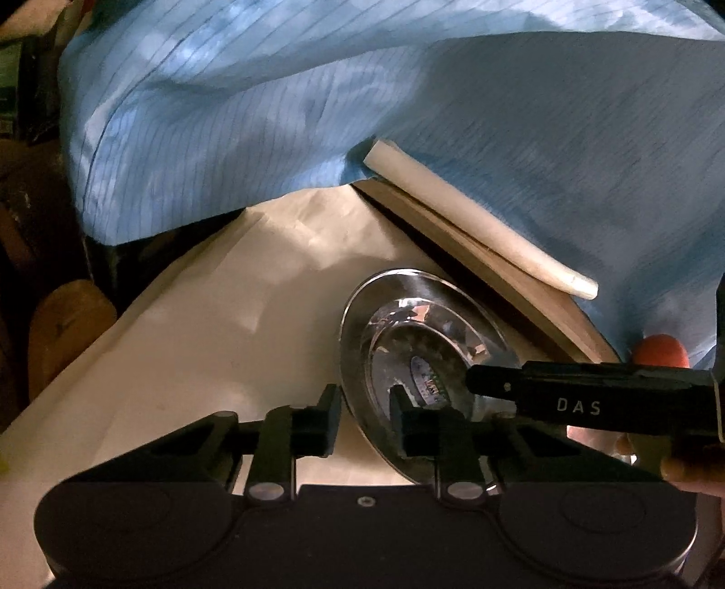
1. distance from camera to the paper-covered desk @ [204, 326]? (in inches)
The depth is 5.6 inches.
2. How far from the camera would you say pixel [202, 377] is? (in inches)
Maybe 5.2 inches.
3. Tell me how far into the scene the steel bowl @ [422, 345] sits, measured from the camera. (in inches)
Roughly 7.8 inches from the viewpoint.
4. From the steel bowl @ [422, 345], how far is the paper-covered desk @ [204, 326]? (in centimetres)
Somewhere around 12.1 centimetres.
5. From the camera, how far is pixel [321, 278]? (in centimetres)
Roughly 21.0 centimetres.
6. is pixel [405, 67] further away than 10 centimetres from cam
Yes
